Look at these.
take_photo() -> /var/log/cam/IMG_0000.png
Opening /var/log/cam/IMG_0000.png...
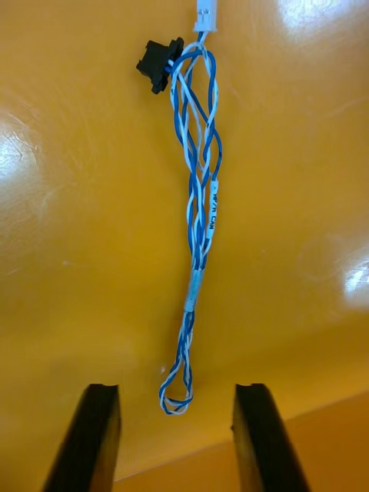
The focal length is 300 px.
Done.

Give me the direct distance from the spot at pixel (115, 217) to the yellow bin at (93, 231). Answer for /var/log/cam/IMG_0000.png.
1.0 cm
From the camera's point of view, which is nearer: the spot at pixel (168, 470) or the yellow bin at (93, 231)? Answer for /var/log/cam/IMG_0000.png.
The yellow bin at (93, 231)
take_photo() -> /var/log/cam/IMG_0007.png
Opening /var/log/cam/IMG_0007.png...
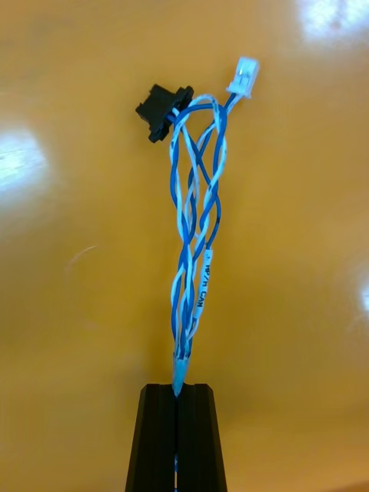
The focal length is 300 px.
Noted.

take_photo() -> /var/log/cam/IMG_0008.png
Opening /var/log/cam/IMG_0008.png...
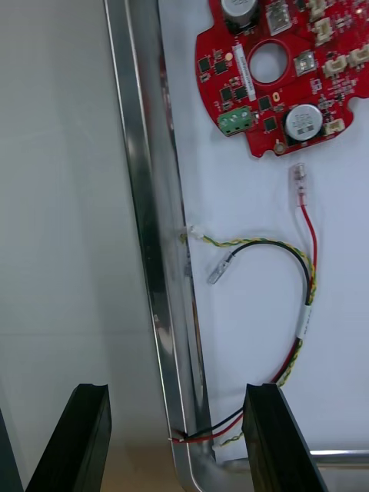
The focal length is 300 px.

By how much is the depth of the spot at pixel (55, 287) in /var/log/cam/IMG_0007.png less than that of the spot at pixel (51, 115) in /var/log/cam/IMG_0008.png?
7.2 cm
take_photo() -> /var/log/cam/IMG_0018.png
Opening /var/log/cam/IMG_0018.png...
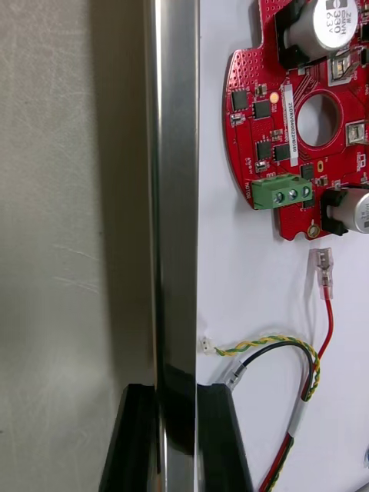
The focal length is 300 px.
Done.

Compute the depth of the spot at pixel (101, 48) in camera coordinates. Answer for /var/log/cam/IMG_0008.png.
16.4 cm
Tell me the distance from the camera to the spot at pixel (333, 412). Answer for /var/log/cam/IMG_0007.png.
12.3 cm
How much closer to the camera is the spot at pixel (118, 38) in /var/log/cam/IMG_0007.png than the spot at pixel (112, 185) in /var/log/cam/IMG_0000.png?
2.7 cm
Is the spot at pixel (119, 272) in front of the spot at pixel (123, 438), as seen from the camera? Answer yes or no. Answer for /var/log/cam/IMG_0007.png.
Yes
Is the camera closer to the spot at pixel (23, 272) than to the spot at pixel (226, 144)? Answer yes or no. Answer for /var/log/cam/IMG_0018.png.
Yes
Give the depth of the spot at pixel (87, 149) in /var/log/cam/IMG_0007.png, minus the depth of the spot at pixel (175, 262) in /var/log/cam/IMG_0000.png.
-2.9 cm
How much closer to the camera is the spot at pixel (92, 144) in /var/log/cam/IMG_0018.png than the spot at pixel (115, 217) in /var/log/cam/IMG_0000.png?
2.1 cm
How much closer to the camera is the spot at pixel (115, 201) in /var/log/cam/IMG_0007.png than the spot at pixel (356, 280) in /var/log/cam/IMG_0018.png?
7.0 cm
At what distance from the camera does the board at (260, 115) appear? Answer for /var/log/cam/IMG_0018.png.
10.9 cm
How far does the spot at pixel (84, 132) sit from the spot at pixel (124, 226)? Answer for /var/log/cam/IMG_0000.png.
3.4 cm
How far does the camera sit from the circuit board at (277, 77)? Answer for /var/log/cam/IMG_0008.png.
15.4 cm
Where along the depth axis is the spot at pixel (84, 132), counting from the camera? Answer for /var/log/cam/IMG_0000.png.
9.8 cm
